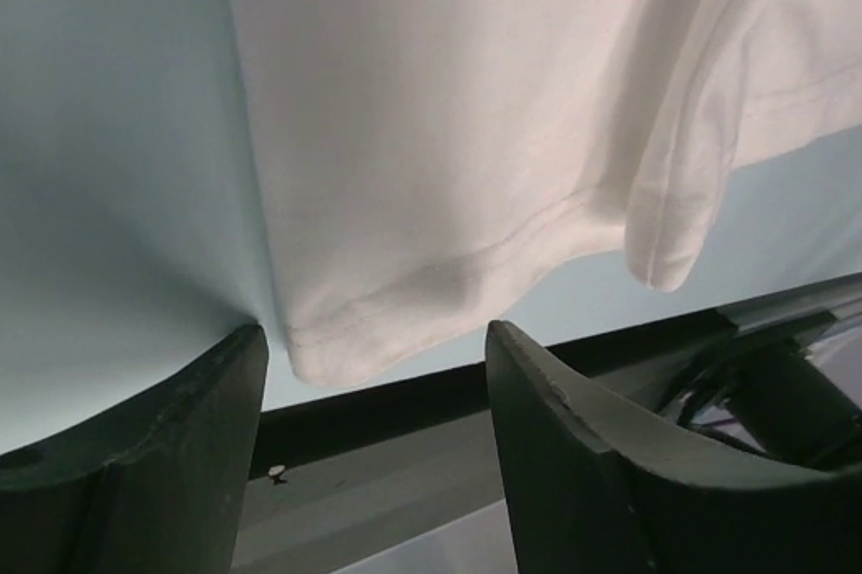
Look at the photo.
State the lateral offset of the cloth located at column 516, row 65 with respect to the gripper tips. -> Roughly 29 millimetres right.
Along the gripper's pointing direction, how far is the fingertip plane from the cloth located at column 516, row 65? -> Approx. 22 millimetres.
